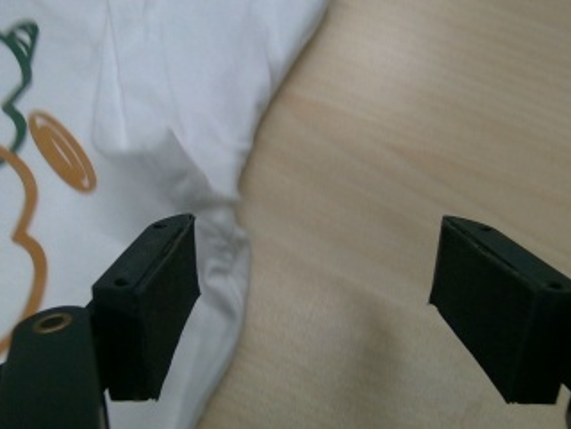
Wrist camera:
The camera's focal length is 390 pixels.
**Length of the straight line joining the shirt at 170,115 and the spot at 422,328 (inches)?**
About 4.8 inches

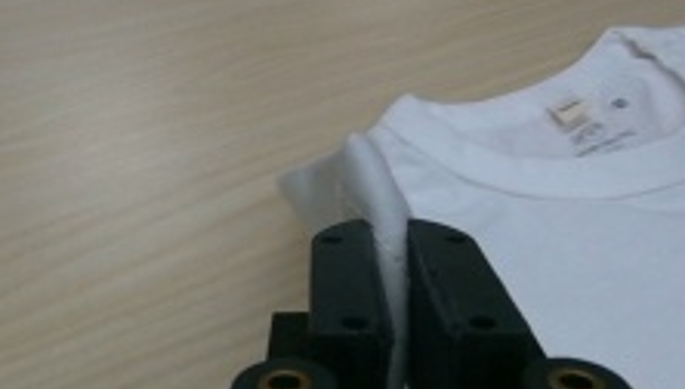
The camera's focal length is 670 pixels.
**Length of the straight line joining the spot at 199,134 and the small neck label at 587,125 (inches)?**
About 6.2 inches

